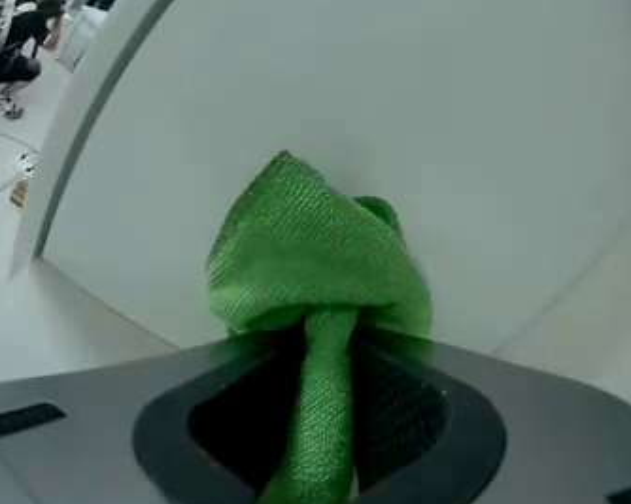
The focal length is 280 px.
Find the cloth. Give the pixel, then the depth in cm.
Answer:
(314, 274), 10.1 cm

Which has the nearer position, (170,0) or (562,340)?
(170,0)

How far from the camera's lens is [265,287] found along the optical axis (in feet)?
0.336

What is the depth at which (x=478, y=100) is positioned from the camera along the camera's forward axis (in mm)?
90

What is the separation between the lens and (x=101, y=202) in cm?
10.1

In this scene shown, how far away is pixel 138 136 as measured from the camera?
3.53 inches

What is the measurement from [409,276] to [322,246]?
3.5 cm

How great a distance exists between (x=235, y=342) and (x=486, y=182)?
0.117 m

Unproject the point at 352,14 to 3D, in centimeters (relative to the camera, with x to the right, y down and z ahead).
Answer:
(1.2, -7.7, 7.3)

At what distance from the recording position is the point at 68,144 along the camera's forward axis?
8.9 cm

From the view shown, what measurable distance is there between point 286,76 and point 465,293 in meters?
0.130

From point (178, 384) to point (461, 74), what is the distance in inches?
5.18

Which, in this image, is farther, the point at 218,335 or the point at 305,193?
the point at 218,335

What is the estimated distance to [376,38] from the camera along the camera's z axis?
77 millimetres

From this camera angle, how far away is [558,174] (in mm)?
109

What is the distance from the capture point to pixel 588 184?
113 millimetres

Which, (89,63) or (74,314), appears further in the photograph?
(74,314)

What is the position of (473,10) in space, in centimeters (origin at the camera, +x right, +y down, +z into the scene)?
(5.8, -8.6, 7.1)
